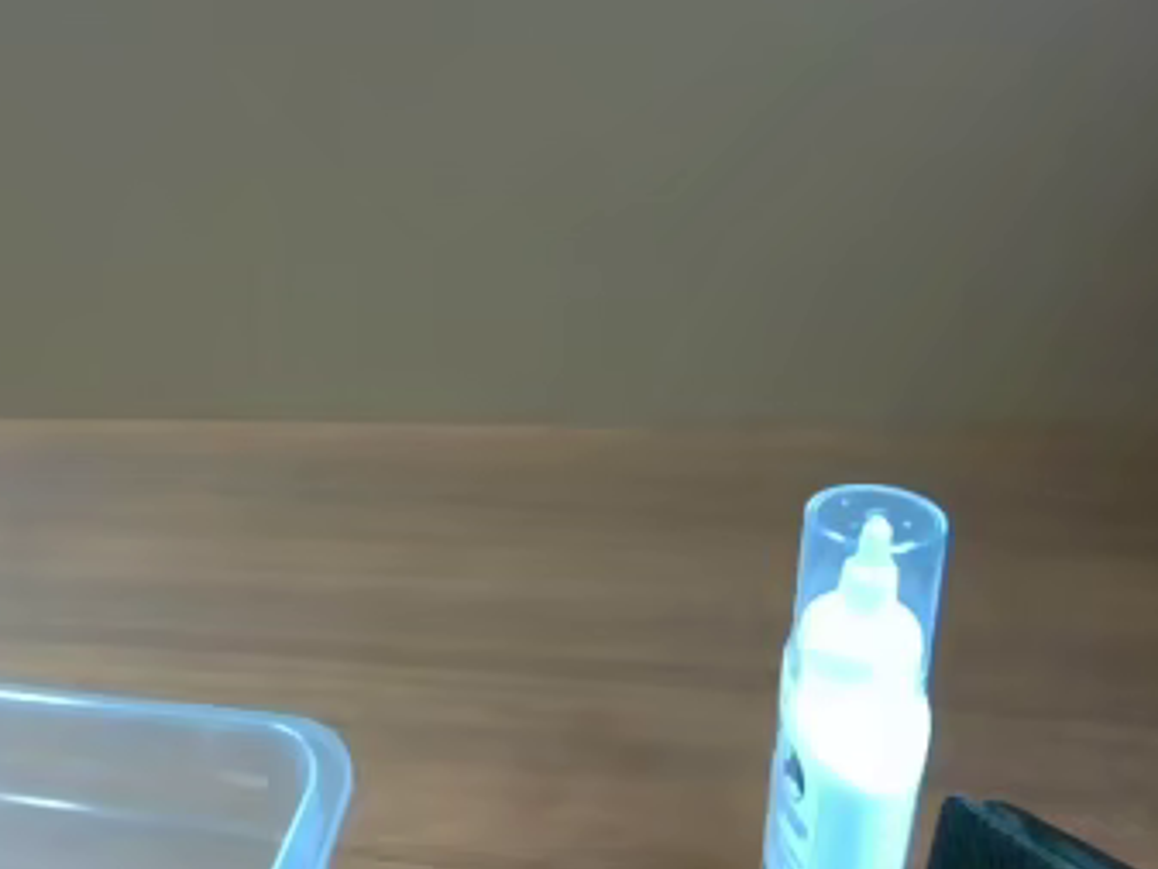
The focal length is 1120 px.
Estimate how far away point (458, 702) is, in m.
0.411
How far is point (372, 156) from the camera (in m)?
0.583
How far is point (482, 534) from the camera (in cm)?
52.6
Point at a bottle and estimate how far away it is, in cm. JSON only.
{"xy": [857, 698], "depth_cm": 23.6}
